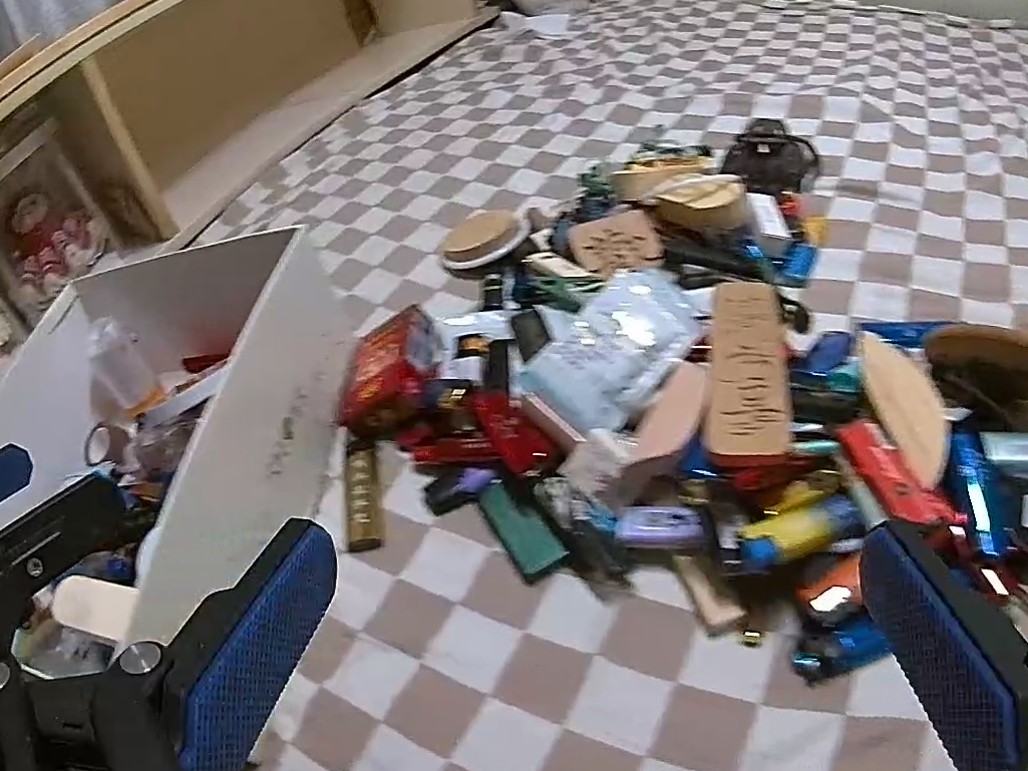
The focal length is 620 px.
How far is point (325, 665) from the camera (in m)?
0.269
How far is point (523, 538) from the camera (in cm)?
31.6
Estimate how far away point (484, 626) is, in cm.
28.5
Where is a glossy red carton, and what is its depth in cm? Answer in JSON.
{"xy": [386, 365], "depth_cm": 38.6}
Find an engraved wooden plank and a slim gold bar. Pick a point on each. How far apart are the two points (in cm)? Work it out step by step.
Engraved wooden plank: at (747, 385), depth ≈ 32.5 cm
Slim gold bar: at (363, 495), depth ≈ 34.4 cm
Offset across the image ≈ 23.0 cm
Depth offset = 34.4 - 32.5 = 1.9 cm
Total distance = sqrt(offset across the image^2 + depth offset^2) = sqrt(23.0^2 + 1.9^2) = 23.1 cm
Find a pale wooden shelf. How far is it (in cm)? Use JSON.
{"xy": [276, 59], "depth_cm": 90.4}
